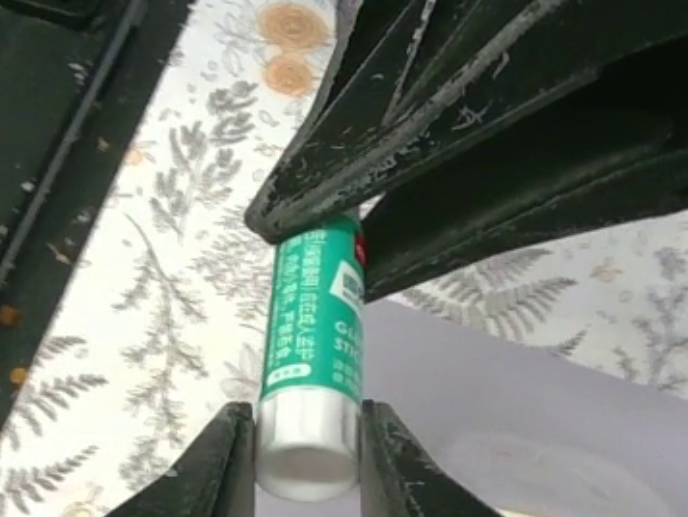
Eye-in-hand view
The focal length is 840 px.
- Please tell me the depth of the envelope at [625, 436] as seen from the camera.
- 36.8cm, roughly.
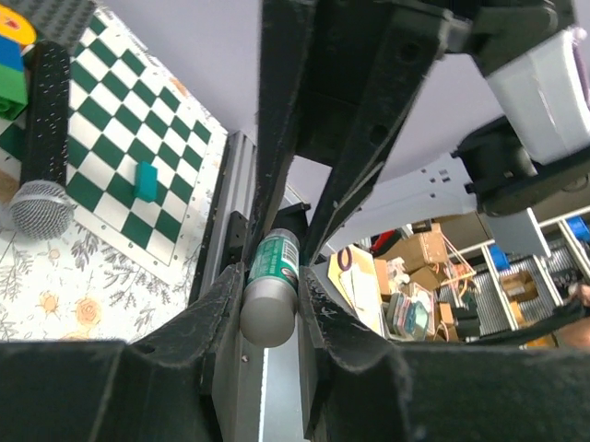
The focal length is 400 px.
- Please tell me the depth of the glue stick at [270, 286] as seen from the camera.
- 12.5cm, roughly.
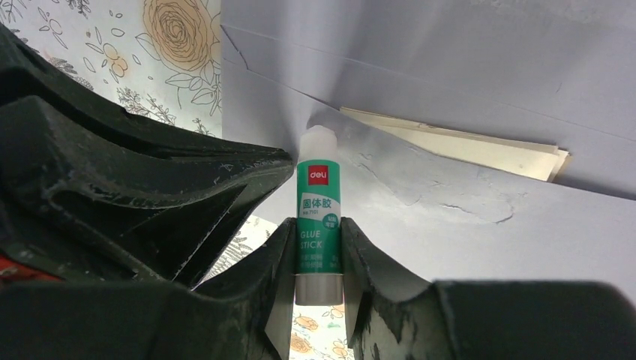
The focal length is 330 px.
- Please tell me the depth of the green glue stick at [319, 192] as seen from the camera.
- 13.6cm, roughly.
